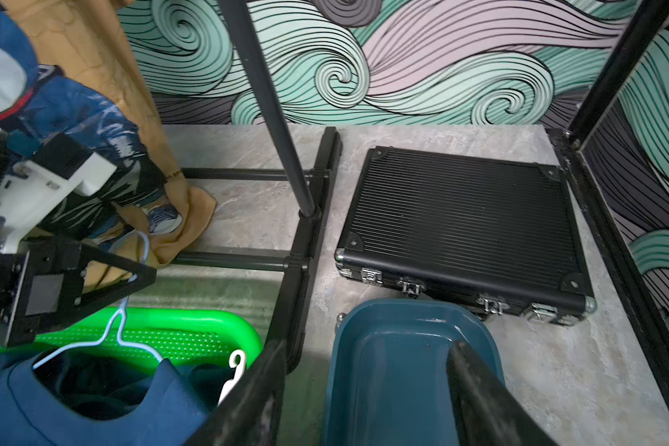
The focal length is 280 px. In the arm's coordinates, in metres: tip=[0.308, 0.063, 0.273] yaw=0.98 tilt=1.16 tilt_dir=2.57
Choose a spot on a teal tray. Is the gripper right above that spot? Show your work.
Teal tray: pixel (385, 379)
Spot straight below the gripper: (375, 417)
Gap right in the image ~ 0.013 m
Gap up in the image ~ 0.033 m
Image right, in the arm's axes = (cos(yaw), sin(yaw)) = (cos(0.98), sin(0.98)) = (0.557, 0.830)
Image up, in the arm's axes = (-sin(yaw), cos(yaw)) = (-0.830, 0.557)
Move = gap right * image right + gap up * image up = 0.013 * (0.557, 0.830) + 0.033 * (-0.830, 0.557) = (-0.020, 0.029) m
Target = tip + move = (0.308, 0.063) + (-0.020, 0.029) = (0.288, 0.092) m
Length of the move = sqrt((-0.020)**2 + 0.029**2) = 0.035 m
Lined up (within 0.02 m)? 0.035 >= 0.02, so no
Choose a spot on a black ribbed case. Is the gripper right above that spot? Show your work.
Black ribbed case: pixel (463, 227)
Spot straight below the gripper: (375, 417)
Gap right in the image ~ 0.120 m
Gap up in the image ~ 0.182 m
Image right, in the arm's axes = (cos(yaw), sin(yaw)) = (cos(0.98), sin(0.98)) = (0.557, 0.830)
Image up, in the arm's axes = (-sin(yaw), cos(yaw)) = (-0.830, 0.557)
Move = gap right * image right + gap up * image up = 0.120 * (0.557, 0.830) + 0.182 * (-0.830, 0.557) = (-0.084, 0.201) m
Target = tip + move = (0.308, 0.063) + (-0.084, 0.201) = (0.224, 0.264) m
Length of the move = sqrt((-0.084)**2 + 0.201**2) = 0.218 m
Lined up (within 0.02 m)? 0.218 >= 0.02, so no
